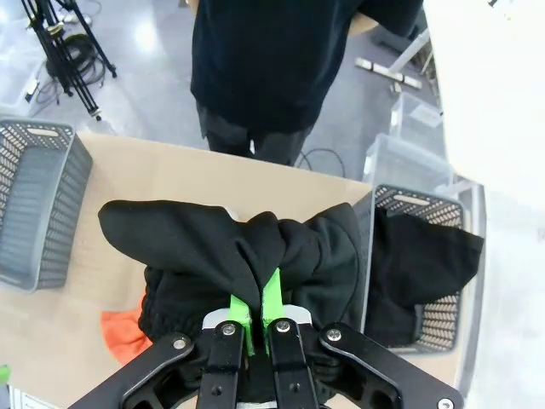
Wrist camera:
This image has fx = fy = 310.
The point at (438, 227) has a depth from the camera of 56.9 cm.
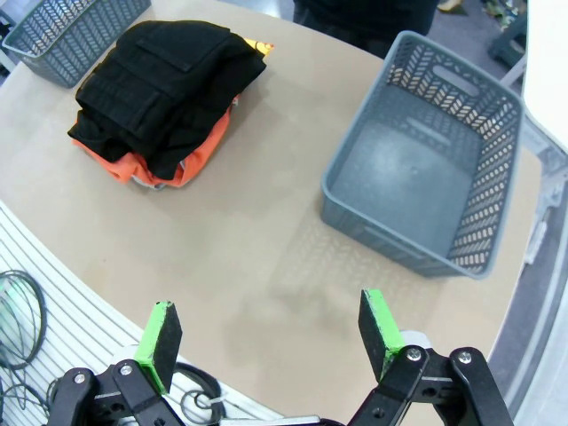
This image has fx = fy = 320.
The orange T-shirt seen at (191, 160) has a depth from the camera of 43.3 cm.
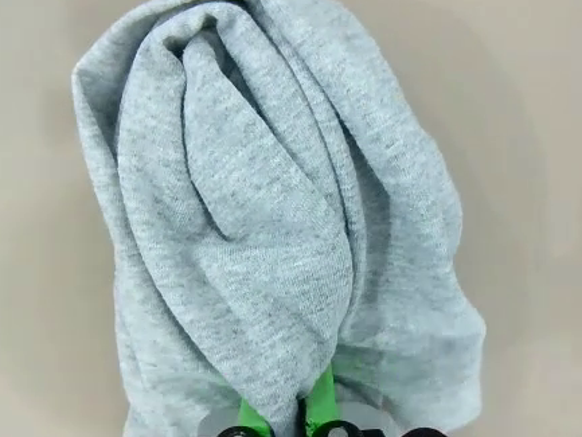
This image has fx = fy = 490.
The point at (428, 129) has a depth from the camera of 16.4 cm.
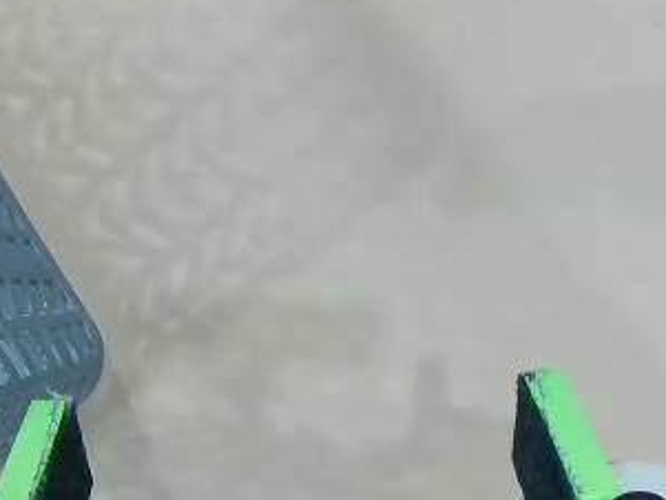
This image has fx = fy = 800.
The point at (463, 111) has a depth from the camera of 25.0 cm.
